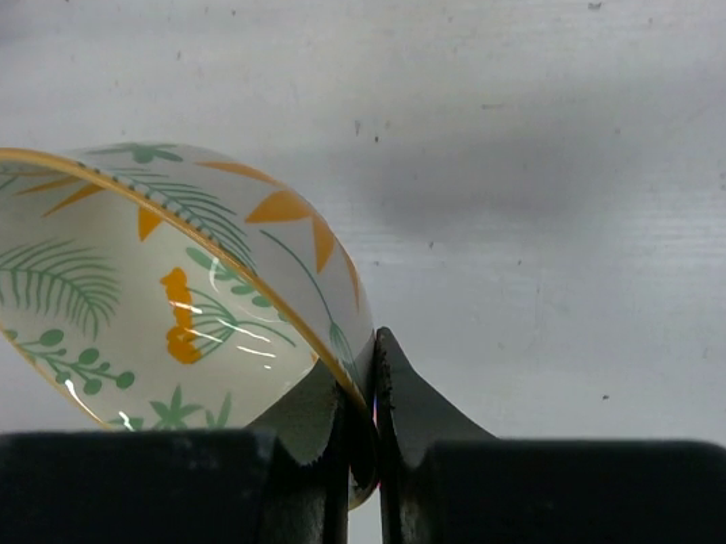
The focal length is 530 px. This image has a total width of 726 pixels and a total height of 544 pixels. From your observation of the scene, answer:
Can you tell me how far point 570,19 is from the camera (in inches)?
8.20

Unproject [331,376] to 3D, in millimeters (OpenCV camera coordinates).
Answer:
(-6, 21, 107)

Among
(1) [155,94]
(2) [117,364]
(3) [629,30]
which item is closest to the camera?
(2) [117,364]

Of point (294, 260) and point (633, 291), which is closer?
point (294, 260)

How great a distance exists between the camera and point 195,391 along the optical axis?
0.17 metres

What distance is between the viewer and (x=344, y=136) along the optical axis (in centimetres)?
25.4

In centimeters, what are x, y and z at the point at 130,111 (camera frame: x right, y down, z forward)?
(-12.6, -8.7, 28.8)

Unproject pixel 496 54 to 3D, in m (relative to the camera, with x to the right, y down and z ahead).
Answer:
(0.056, -0.092, 0.221)

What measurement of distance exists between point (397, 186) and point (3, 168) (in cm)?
16.7

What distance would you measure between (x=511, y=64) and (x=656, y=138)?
0.07 metres

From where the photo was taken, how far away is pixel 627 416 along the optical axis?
25.7 cm

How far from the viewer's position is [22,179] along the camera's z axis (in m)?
0.13

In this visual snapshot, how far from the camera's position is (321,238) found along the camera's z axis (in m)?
0.12

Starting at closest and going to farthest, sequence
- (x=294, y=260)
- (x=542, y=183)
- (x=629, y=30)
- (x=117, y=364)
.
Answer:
(x=294, y=260) → (x=117, y=364) → (x=629, y=30) → (x=542, y=183)

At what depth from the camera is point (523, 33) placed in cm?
21.5

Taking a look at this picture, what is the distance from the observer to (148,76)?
0.908 ft

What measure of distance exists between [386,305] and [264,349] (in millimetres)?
113

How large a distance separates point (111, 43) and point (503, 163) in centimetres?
21.1

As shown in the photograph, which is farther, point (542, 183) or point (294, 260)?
point (542, 183)

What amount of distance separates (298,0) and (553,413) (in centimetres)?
23.4

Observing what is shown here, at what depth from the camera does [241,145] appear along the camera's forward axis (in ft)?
0.90

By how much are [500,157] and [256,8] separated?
0.13 metres

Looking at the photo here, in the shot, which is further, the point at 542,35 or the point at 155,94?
the point at 155,94
